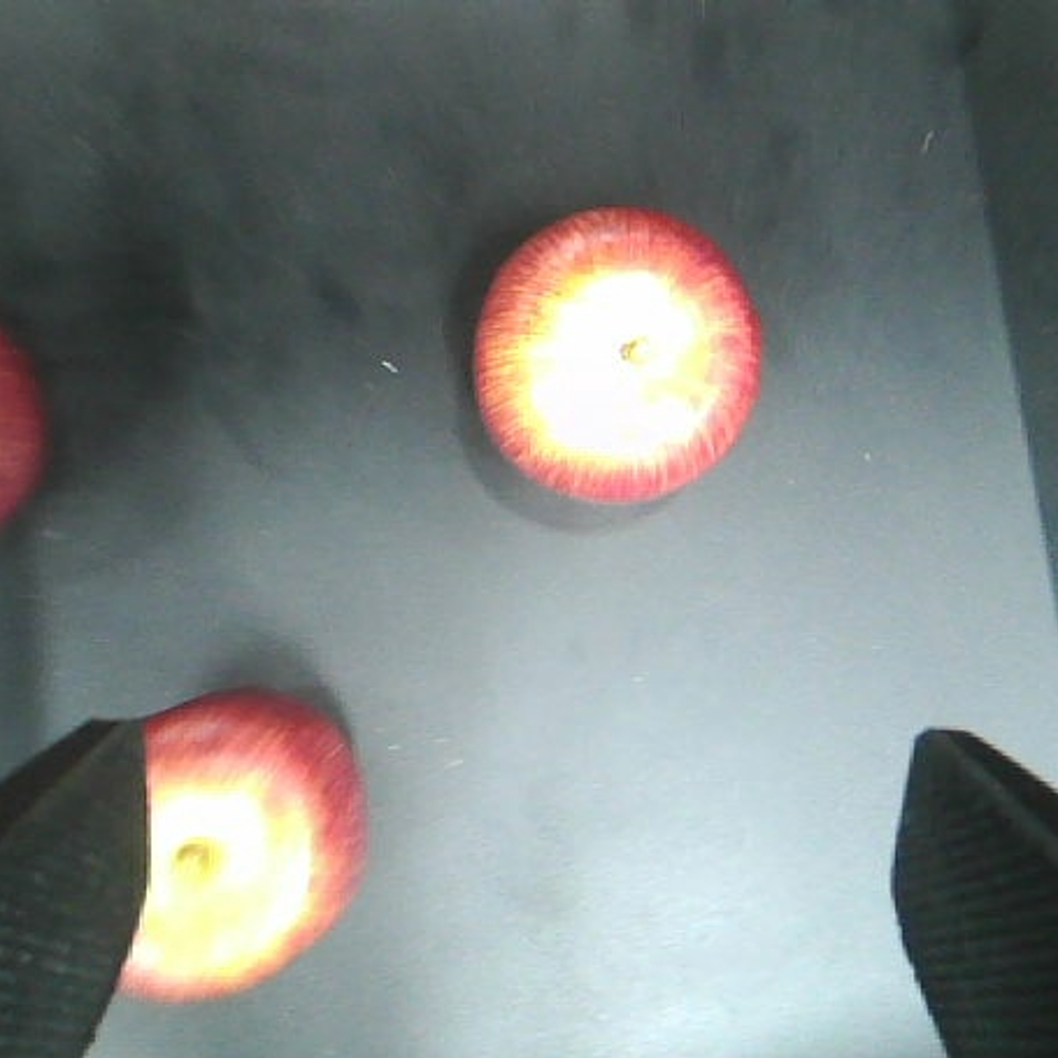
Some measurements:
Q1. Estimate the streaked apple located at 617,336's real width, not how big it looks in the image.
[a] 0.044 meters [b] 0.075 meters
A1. b

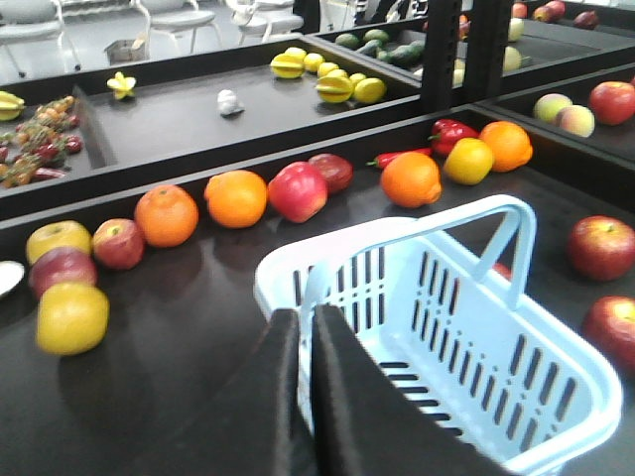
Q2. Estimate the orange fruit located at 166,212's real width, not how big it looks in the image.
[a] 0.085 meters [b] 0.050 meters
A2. a

